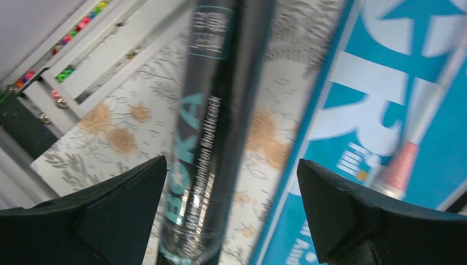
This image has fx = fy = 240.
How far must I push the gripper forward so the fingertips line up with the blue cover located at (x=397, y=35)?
12.1 centimetres.
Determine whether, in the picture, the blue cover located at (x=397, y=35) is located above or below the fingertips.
Above.
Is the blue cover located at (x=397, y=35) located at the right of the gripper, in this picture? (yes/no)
Yes.
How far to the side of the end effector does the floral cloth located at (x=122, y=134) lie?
11.9 centimetres left.
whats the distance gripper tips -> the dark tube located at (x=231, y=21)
10.1 centimetres.
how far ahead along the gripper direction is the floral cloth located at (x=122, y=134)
8.1 centimetres.
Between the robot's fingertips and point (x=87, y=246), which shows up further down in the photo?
Point (x=87, y=246).
